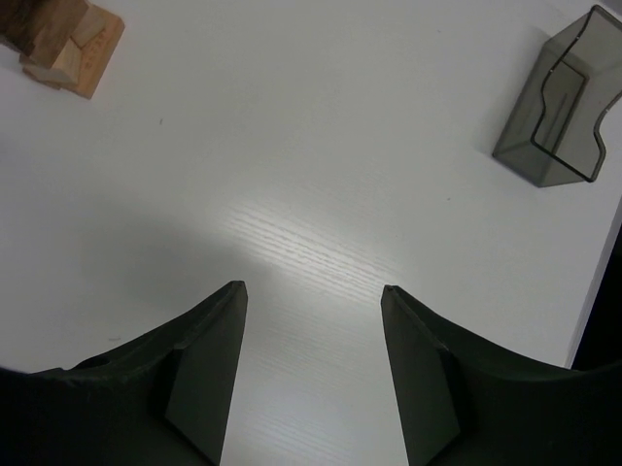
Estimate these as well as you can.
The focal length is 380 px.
camera proximity point 370,85 vs point 66,290: Point 66,290
Euclidean distance point 345,289 to point 66,290: 0.247 meters
depth reading for point 44,64: 0.278 meters
depth of point 92,30: 0.311 meters
more distant of point 479,425 / point 388,155: Point 388,155
point 345,289 camera distance: 0.375 meters
